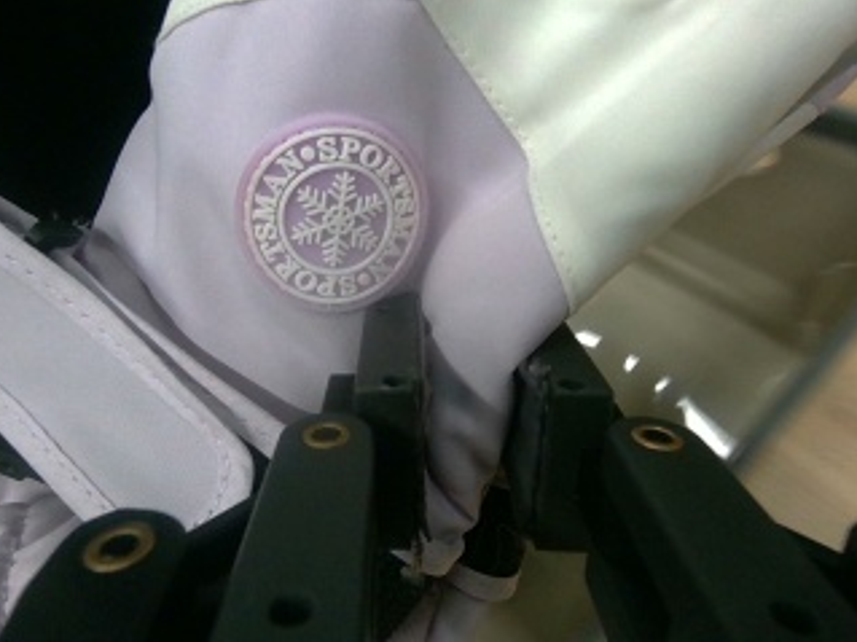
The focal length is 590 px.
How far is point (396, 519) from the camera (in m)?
0.079
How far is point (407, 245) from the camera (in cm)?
9.2
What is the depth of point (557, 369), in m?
0.082
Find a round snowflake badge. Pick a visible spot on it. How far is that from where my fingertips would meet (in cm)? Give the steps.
Where the fingertips would meet: at (445, 353), depth: about 11.2 cm
Round snowflake badge: at (331, 216), depth: about 8.9 cm
Forward = object depth - fingertip depth = 8.9 - 11.2 = -2.3 cm
Right of the fingertips: about -1.9 cm
Down from the fingertips: about -2.2 cm
Distance = sqrt(forward^2 + right^2 + down^2) = sqrt((-2.3)^2 + (-1.9)^2 + (-2.2)^2) = 3.7 cm
